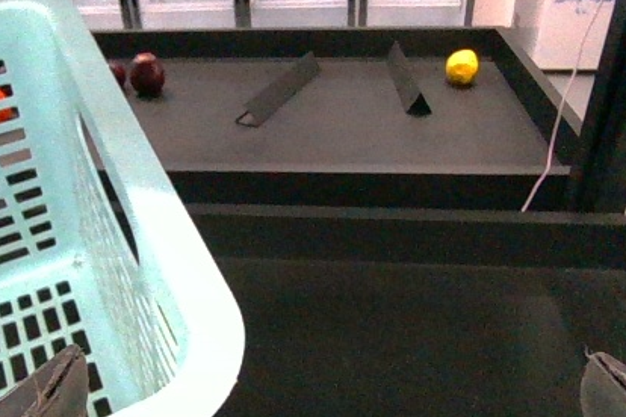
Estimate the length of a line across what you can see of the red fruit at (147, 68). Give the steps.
Real size ≈ 8.6 cm
Opposite edges: (147, 53), (147, 95)
Size in the image = 95 − 53 = 42 px
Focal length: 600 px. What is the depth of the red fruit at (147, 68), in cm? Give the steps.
Distance from the camera = focal length × real size ÷ size in the image = 600 × 8.6 ÷ 42 = 122.9 cm
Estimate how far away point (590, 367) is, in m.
0.097
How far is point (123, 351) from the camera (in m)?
0.384
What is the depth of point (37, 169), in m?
0.387
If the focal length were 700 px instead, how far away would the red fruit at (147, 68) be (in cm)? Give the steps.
Distance from the camera = focal length × real size ÷ size in the image = 700 × 8.6 ÷ 42 = 143.3 cm
